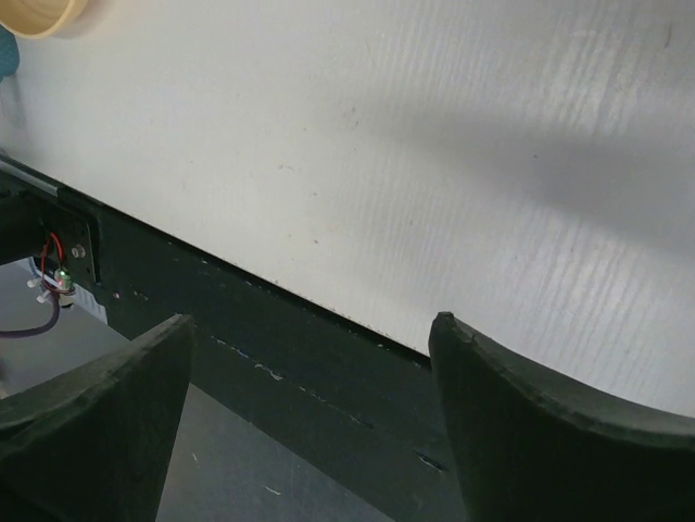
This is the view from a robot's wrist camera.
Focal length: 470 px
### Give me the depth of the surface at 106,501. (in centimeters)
8.3 centimeters or so.

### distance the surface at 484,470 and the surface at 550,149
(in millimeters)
roughly 143 millimeters

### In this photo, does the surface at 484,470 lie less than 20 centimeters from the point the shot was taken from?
yep

